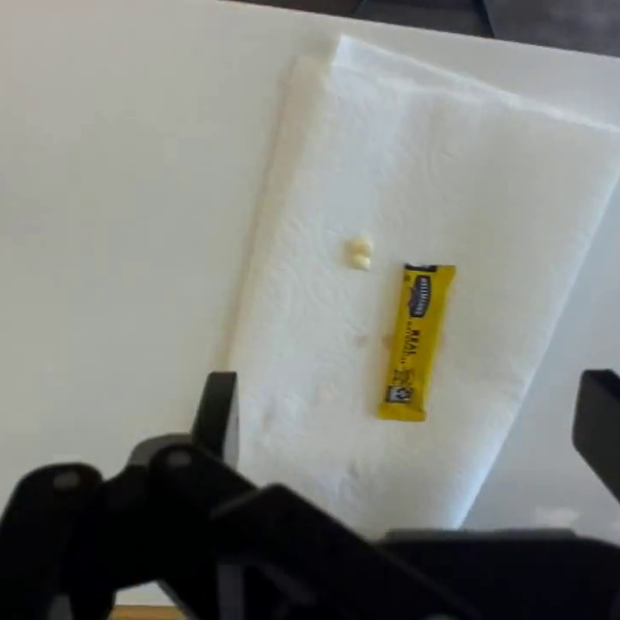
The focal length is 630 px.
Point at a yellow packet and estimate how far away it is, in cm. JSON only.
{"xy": [427, 278], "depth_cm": 36.2}
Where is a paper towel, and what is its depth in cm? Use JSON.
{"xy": [427, 162], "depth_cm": 34.2}
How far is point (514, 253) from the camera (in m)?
0.352
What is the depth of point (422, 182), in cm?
34.6
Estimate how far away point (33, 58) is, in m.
0.320
